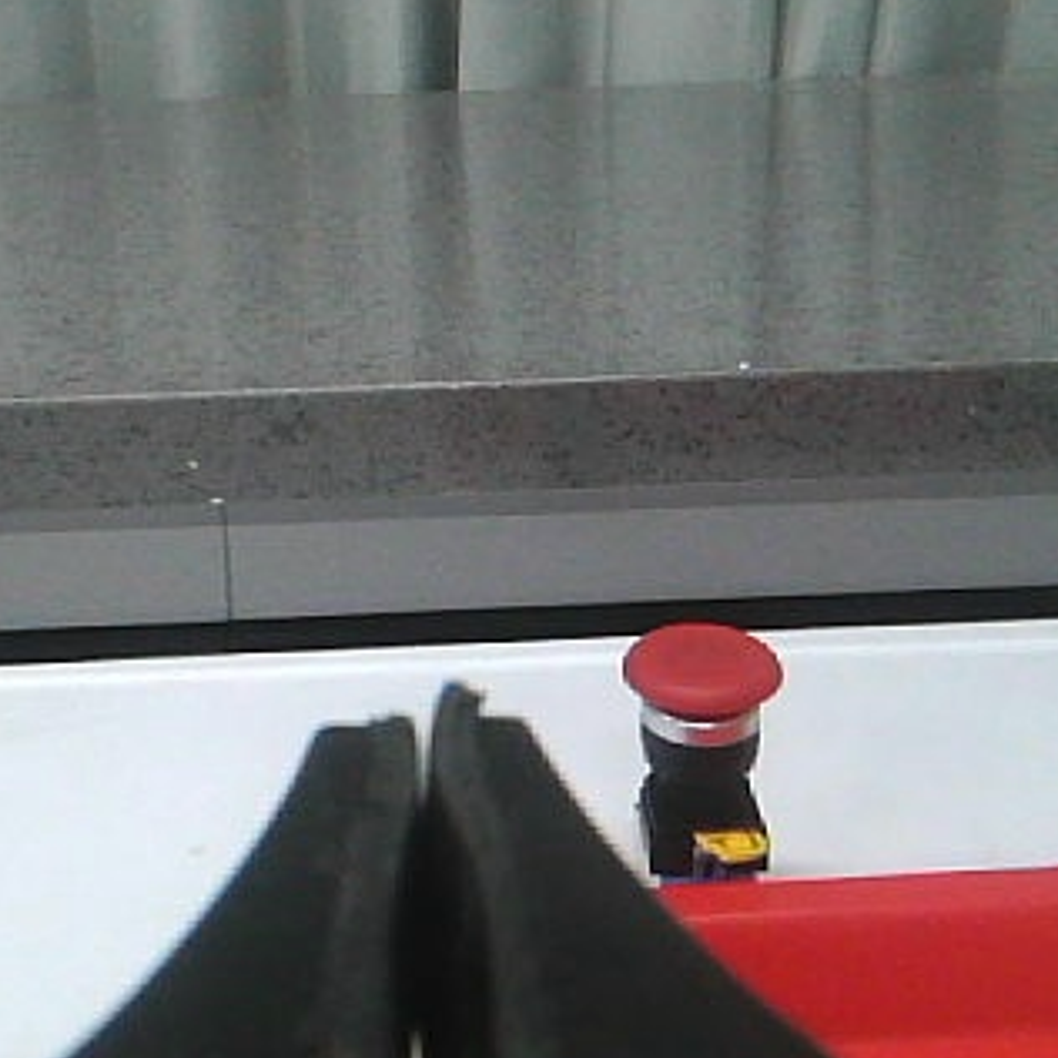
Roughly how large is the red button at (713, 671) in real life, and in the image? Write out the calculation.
Real size ≈ 3.8 cm
Endpoints: (624, 671), (781, 671)
Apparent size = 781 - 624 = 157 px
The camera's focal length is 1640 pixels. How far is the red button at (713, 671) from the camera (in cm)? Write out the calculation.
Depth = focal length × real size / apparent size = 1640 × 3.8 / 157 = 39.7 cm
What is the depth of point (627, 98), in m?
1.029
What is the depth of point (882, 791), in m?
0.482
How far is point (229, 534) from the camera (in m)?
0.567
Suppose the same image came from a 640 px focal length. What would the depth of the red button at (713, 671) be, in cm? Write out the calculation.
Depth = focal length × real size / apparent size = 640 × 3.8 / 157 = 15.5 cm
